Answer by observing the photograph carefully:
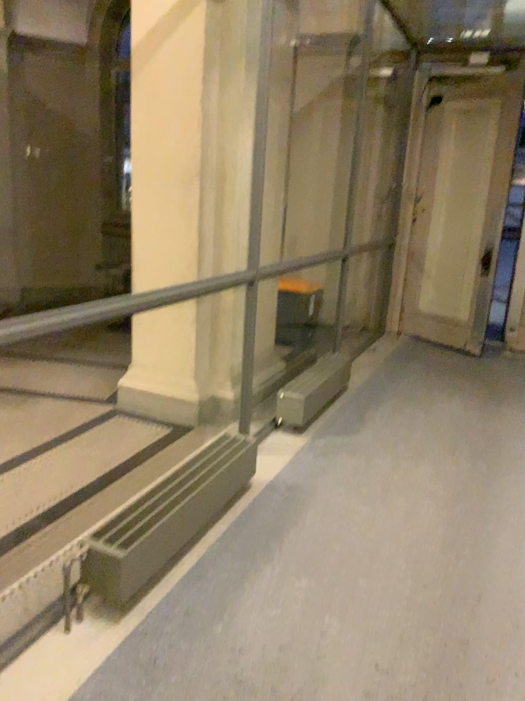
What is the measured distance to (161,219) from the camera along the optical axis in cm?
394

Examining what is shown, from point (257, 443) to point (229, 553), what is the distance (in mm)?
1086

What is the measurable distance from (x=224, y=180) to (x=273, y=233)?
92cm

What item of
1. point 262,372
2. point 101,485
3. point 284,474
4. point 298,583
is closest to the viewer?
point 298,583

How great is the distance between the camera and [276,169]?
4.65m

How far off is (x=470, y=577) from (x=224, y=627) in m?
1.18

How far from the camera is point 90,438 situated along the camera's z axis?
4.02 meters

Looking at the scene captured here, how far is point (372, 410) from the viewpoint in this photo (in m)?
4.80

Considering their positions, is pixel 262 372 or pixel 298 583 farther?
pixel 262 372

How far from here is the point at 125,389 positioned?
425cm

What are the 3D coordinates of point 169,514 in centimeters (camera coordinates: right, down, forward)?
(-40, 74, 251)

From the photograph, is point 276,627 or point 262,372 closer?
point 276,627

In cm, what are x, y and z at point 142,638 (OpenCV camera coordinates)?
(-45, 111, 219)

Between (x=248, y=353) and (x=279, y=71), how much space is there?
237cm

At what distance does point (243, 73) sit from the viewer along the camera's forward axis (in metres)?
3.74

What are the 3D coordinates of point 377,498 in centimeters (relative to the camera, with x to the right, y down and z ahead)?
(67, 90, 337)

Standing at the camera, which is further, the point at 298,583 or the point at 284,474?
the point at 284,474

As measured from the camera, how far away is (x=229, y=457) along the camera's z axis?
3135mm

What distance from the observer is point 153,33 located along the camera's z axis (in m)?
3.65

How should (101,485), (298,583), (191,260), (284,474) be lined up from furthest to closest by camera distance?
(191,260) → (284,474) → (101,485) → (298,583)

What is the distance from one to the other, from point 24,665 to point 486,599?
1883 millimetres

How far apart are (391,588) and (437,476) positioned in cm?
127

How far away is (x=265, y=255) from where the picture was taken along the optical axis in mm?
4668
